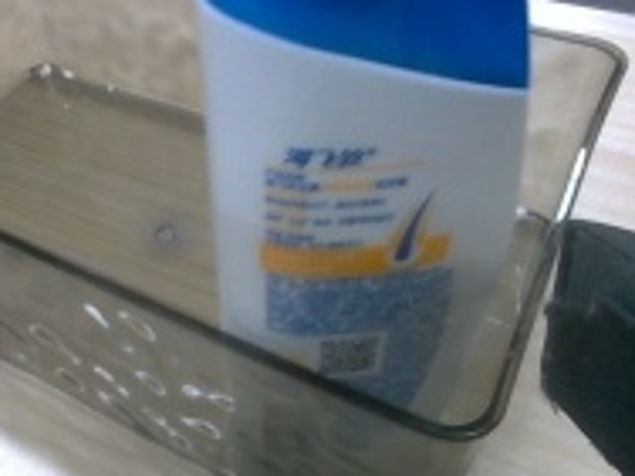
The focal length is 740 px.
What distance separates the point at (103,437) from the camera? Approx. 0.222m
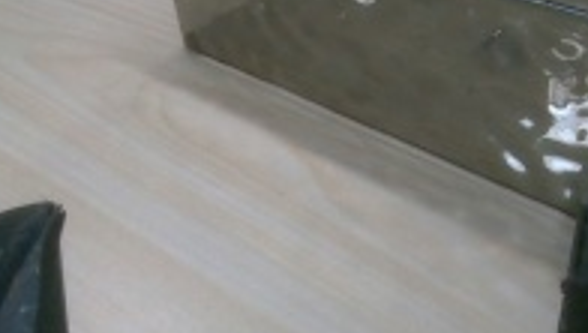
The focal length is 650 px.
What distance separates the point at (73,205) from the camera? Approx. 0.252m
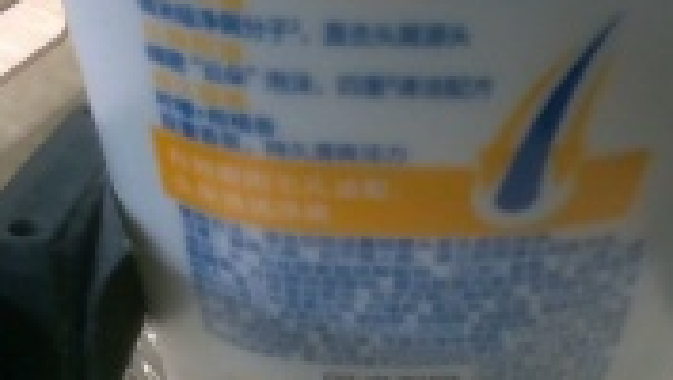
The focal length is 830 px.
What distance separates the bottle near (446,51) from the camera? Approx. 0.044m
